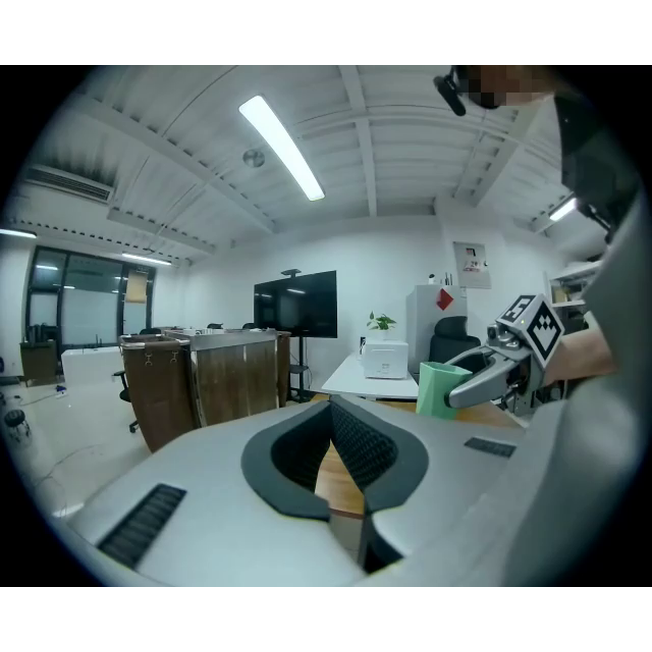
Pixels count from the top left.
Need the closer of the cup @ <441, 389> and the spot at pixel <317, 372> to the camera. the cup @ <441, 389>
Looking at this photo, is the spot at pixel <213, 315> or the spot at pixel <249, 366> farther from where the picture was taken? the spot at pixel <213, 315>
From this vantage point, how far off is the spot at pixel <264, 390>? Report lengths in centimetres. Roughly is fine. about 114 centimetres
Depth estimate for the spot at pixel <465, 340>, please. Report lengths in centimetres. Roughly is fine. about 86 centimetres
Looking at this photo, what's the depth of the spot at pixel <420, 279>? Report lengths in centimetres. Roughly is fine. about 177 centimetres
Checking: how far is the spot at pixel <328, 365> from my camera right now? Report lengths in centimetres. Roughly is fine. about 211 centimetres
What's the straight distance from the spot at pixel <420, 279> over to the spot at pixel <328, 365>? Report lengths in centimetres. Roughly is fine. about 168 centimetres
